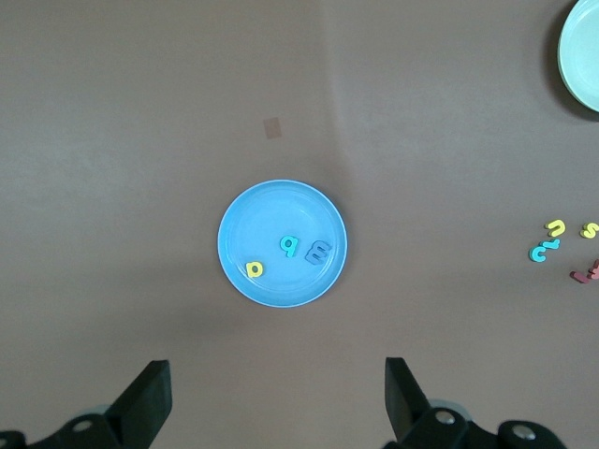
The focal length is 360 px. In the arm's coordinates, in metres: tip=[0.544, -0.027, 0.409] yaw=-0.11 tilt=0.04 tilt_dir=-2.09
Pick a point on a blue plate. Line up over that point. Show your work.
Blue plate: at (282, 233)
Spot straight below the gripper: (300, 236)
Error right in the image: about -0.029 m
Error up in the image: about 0.004 m
Image right, in the arm's axes = (cos(yaw), sin(yaw)) = (cos(-0.11), sin(-0.11)) = (0.994, -0.110)
Image up, in the arm's axes = (-sin(yaw), cos(yaw)) = (0.110, 0.994)
Move = error right * image right + error up * image up = -0.029 * (0.994, -0.110) + 0.004 * (0.110, 0.994) = (-0.028, 0.007) m
New position = tip + move = (0.544, -0.027) + (-0.028, 0.007) = (0.516, -0.020) m
Length of the move = sqrt((-0.028)^2 + 0.007^2) = 0.029 m
Already lined up (within 0.02 m)? 0.029 >= 0.02, so no
